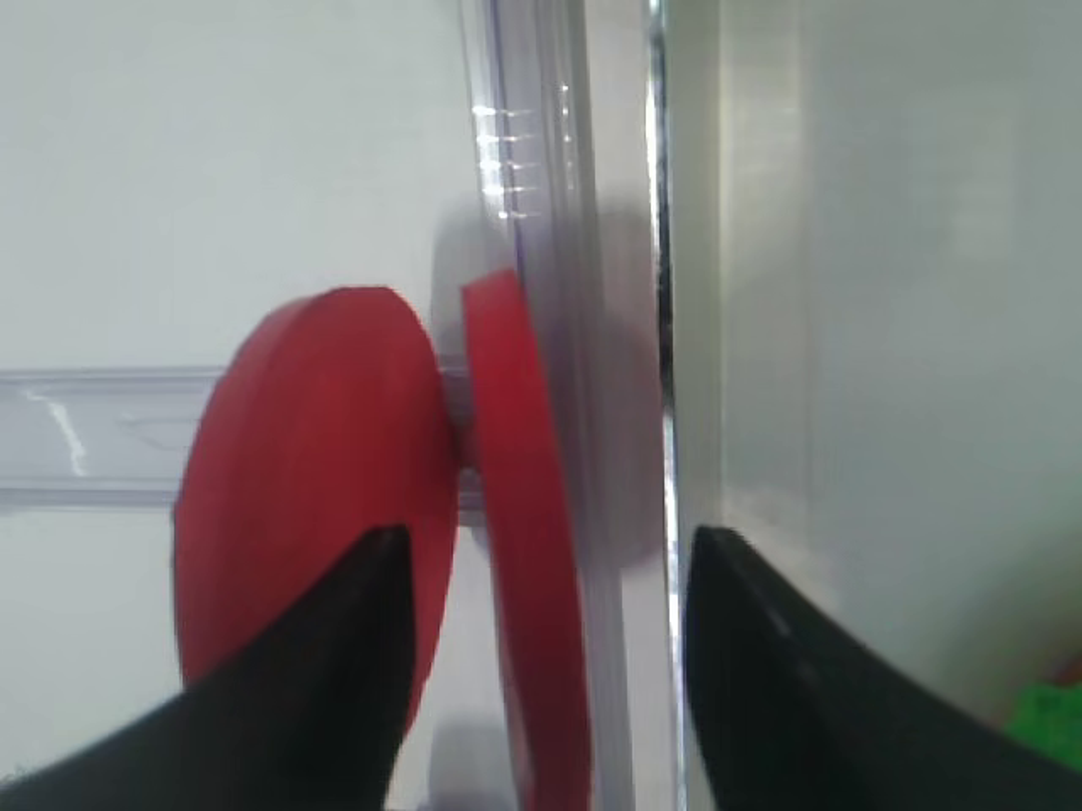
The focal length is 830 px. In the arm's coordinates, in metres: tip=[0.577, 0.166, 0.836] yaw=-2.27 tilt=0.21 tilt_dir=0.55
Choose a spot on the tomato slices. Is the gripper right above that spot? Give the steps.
Tomato slices: at (506, 556)
Spot straight below the gripper: (549, 558)
Error right in the picture ≈ -0.002 m
Error up in the picture ≈ 0.013 m
Picture right, in the arm's axes = (cos(yaw), sin(yaw)) = (cos(-2.27), sin(-2.27)) = (-0.644, -0.765)
Picture up, in the arm's axes = (-sin(yaw), cos(yaw)) = (0.765, -0.644)
Move = error right × picture right + error up × picture up = -0.002 × (-0.644, -0.765) + 0.013 × (0.765, -0.644) = (0.011, -0.007) m
Goal = tip + move = (0.577, 0.166) + (0.011, -0.007) = (0.588, 0.159) m
Length of the move = √(0.011² + (-0.007)²) = 0.013 m
Lined up (within 0.02 m)? 0.013 < 0.02, so yes
